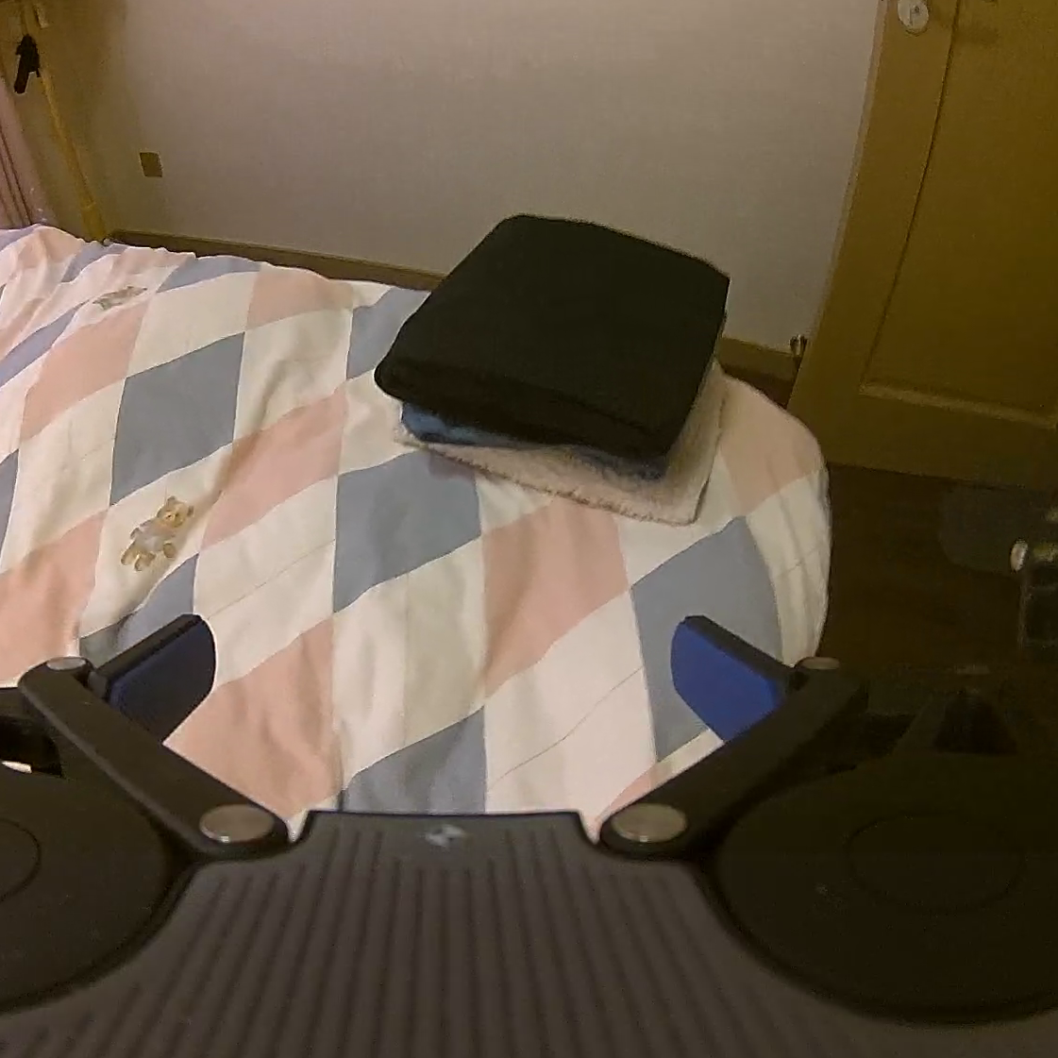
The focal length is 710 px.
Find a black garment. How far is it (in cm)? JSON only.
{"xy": [565, 332], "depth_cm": 54.8}
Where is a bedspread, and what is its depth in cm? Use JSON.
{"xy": [58, 443], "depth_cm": 63.3}
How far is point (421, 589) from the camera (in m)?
0.54
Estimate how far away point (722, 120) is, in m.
1.25
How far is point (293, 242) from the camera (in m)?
1.94
